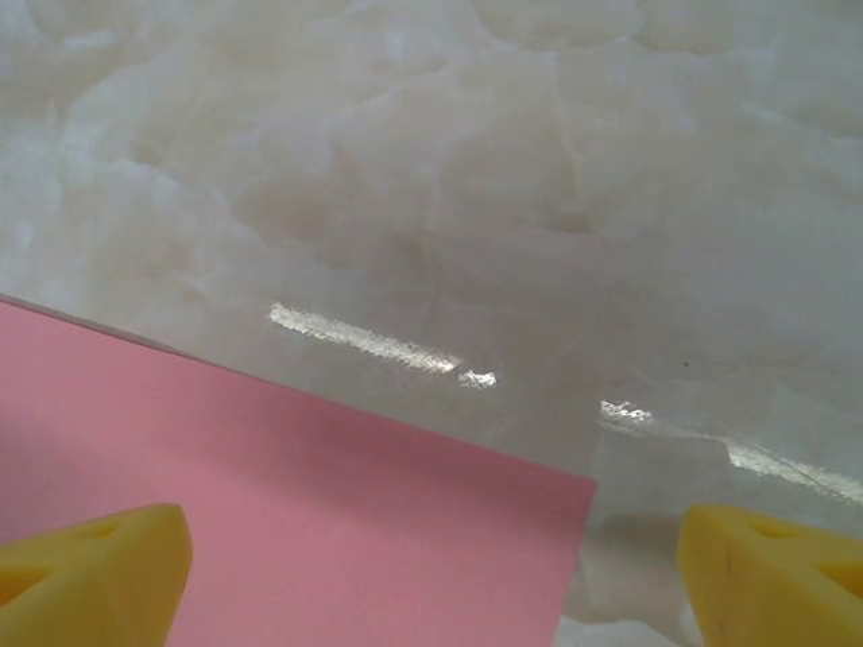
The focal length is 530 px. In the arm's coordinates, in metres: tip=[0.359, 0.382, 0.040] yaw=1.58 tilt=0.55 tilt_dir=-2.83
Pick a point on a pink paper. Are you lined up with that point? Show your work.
Pink paper: pixel (352, 529)
Going straight down, the gripper lands at: (456, 492)
Error right in the picture ≈ -0.025 m
Error up in the picture ≈ -0.010 m
Picture right, in the arm's axes = (cos(yaw), sin(yaw)) = (cos(1.58), sin(1.58)) = (-0.009, 1.000)
Picture up, in the arm's axes = (-sin(yaw), cos(yaw)) = (-1.000, -0.009)
Move = error right × picture right + error up × picture up = -0.025 × (-0.009, 1.000) + (-0.010) × (-1.000, -0.009) = (0.010, -0.025) m
Target = tip + move = (0.359, 0.382) + (0.010, -0.025) = (0.369, 0.357) m
Distance to move = √(0.010² + (-0.025)²) = 0.027 m
Lined up (within 0.02 m)? 0.027 ≥ 0.02, so no
